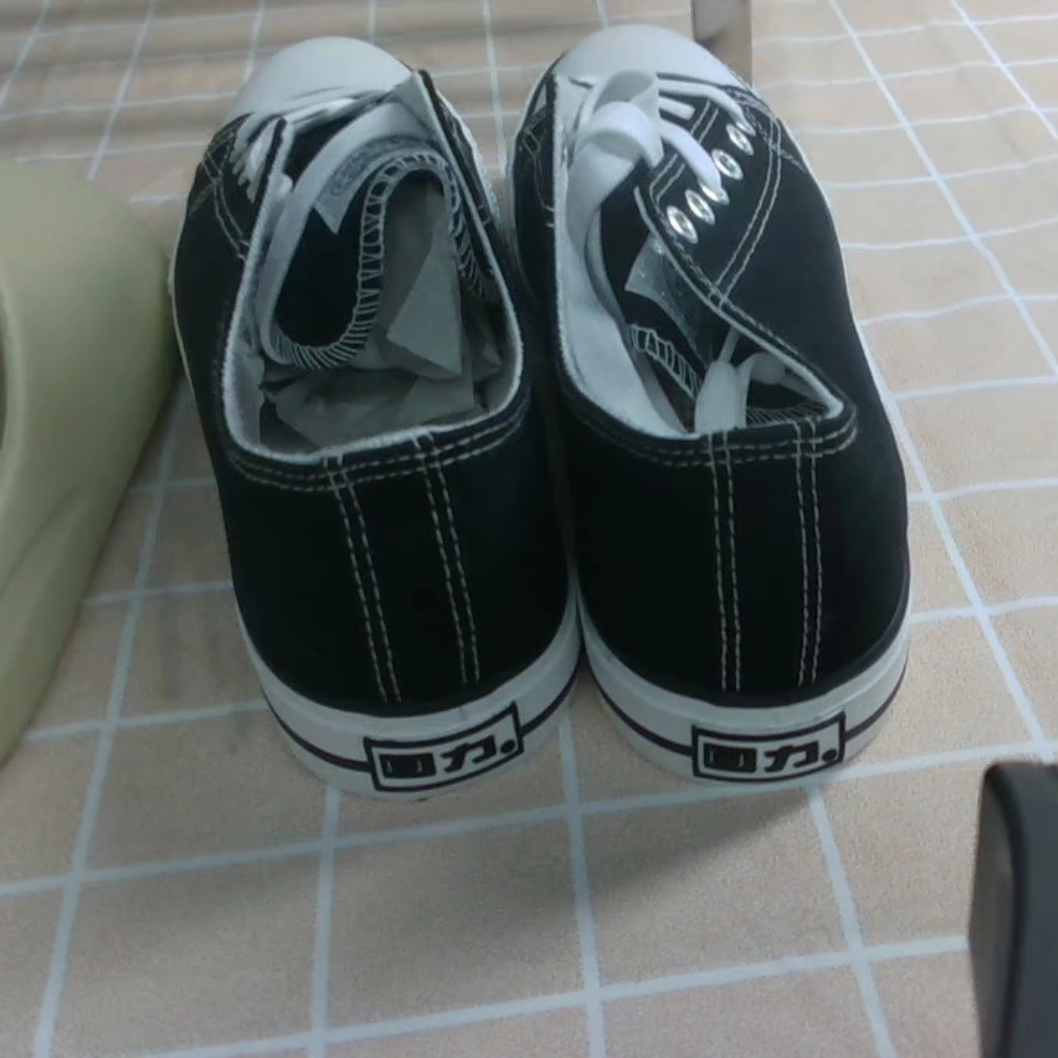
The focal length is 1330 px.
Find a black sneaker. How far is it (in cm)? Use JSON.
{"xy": [347, 325], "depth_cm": 28.8}
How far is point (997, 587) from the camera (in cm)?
30.5
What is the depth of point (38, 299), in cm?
31.8
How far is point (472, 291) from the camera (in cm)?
29.0
